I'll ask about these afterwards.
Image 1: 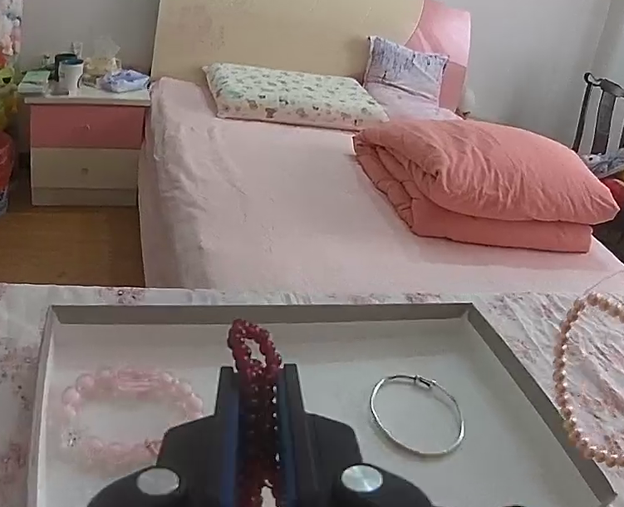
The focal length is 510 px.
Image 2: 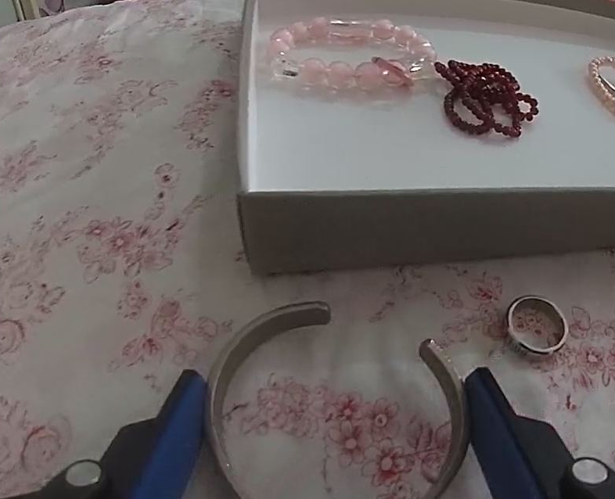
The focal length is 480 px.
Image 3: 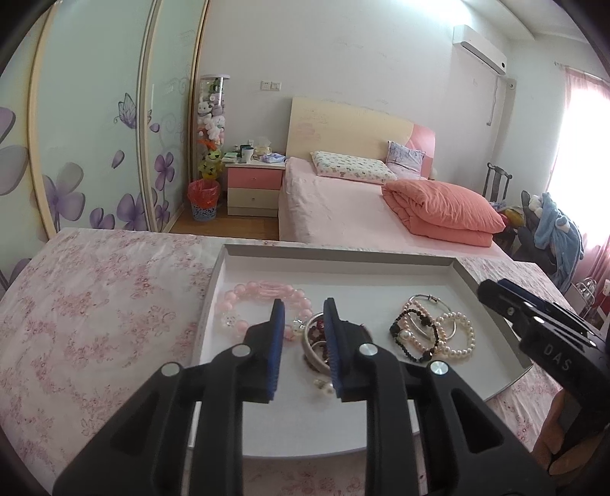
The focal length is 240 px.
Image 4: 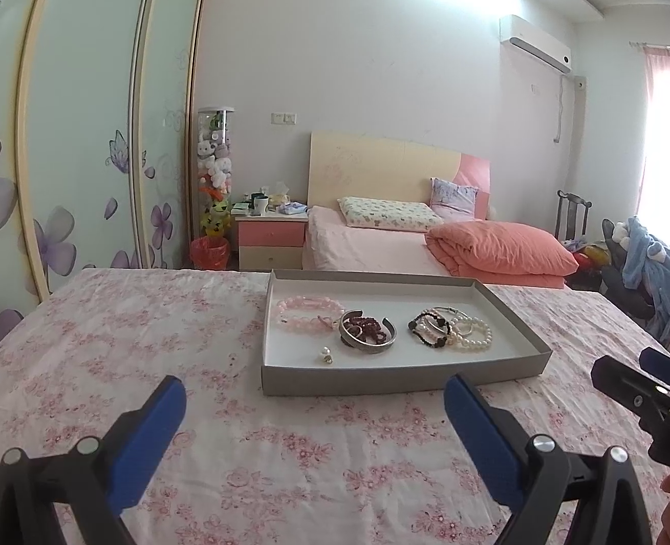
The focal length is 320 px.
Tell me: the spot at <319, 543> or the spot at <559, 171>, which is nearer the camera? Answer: Going with the spot at <319, 543>.
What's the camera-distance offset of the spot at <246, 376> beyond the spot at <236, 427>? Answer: The spot at <246, 376> is farther by 0.06 meters.
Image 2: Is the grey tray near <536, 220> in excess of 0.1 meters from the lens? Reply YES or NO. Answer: YES
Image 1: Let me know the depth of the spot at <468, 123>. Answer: Depth: 1.48 meters.
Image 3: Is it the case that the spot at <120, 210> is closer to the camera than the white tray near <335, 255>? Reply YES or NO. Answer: NO
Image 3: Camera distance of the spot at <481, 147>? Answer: 2.06 meters, roughly.
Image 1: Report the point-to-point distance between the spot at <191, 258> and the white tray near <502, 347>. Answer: Estimated: 0.75 meters.
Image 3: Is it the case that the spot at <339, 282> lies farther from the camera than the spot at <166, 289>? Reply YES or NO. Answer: YES
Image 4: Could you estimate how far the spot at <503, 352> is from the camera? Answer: The camera is 0.35 meters from the spot at <503, 352>.
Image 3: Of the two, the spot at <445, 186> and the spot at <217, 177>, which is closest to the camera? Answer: Looks like the spot at <445, 186>.
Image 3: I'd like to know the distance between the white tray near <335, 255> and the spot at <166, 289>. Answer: roughly 0.20 meters
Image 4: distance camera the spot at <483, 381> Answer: Looks like 0.29 meters.
